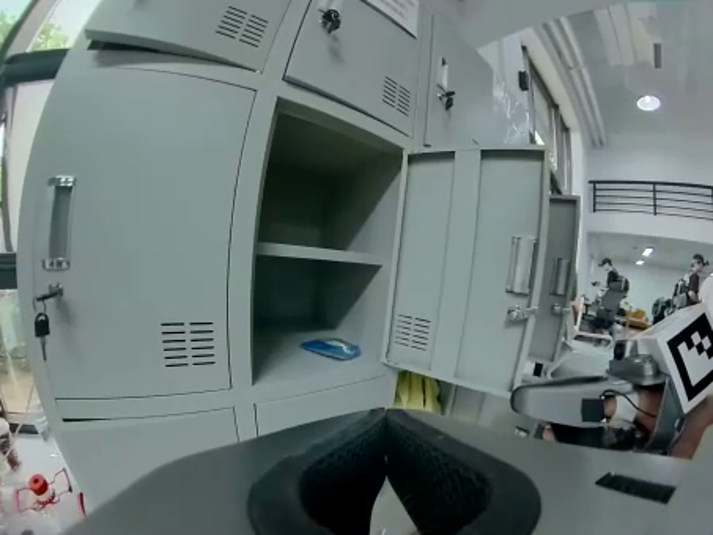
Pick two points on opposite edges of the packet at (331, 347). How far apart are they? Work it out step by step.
Physical size: about 12.5 cm
Opposite edges: (305, 340), (360, 356)
Size in the image = sqrt((360 - 305)^2 + (356 - 340)^2) = 57 px
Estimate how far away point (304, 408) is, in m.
0.377
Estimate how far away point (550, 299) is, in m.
0.534
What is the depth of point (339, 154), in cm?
50.6
